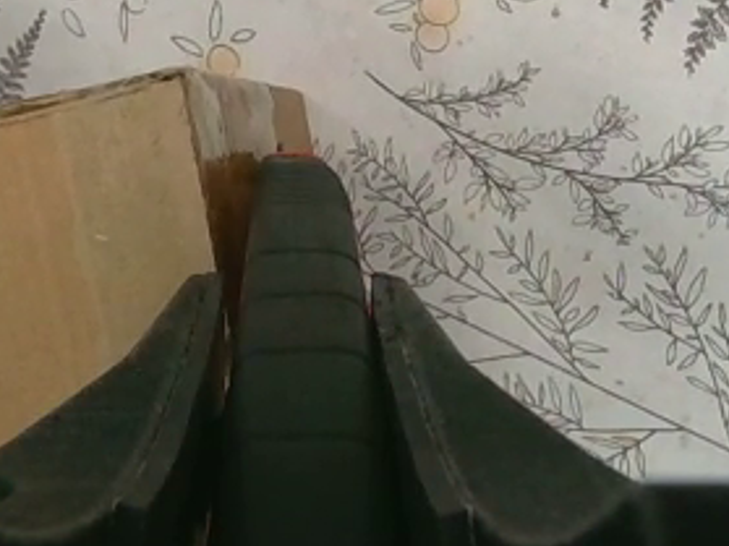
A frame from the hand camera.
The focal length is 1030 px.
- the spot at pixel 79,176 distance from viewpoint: 17.0cm.
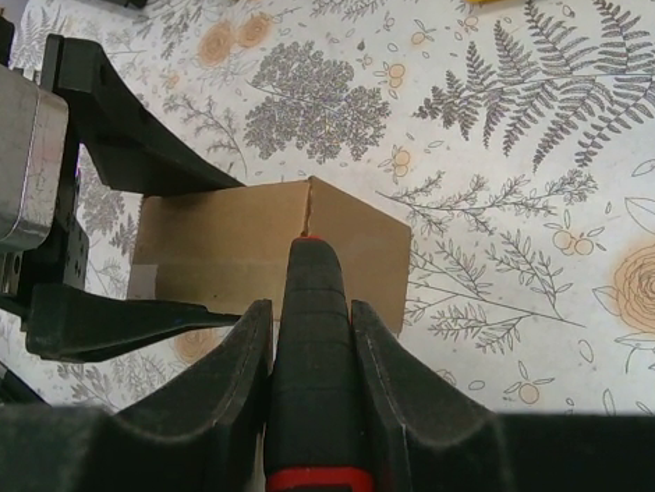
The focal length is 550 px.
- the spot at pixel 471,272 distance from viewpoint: 29.2cm.
